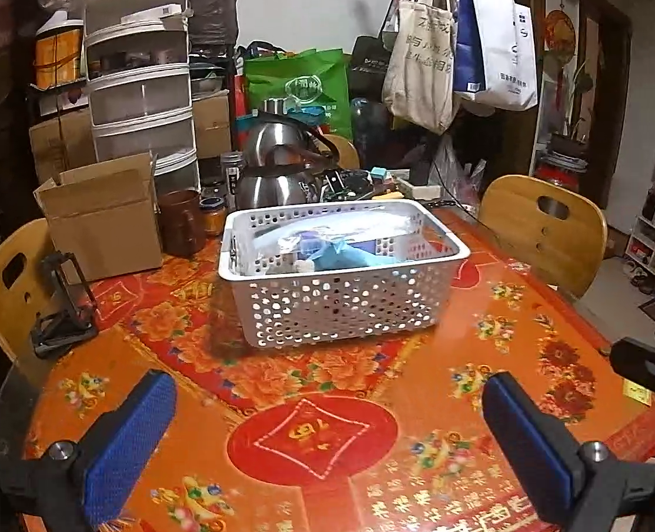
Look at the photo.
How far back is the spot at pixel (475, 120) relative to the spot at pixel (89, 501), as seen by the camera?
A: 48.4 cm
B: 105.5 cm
B
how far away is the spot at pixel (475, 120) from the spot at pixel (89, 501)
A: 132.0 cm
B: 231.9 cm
A
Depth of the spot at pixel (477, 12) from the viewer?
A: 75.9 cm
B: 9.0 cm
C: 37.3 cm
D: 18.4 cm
A
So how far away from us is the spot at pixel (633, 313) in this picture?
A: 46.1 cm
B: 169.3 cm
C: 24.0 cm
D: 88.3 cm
B
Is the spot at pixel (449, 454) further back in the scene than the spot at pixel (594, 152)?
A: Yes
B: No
B
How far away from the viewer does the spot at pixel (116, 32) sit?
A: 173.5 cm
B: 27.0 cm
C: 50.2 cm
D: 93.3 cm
C
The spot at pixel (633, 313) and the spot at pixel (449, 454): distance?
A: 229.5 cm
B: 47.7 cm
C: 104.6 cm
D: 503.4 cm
A
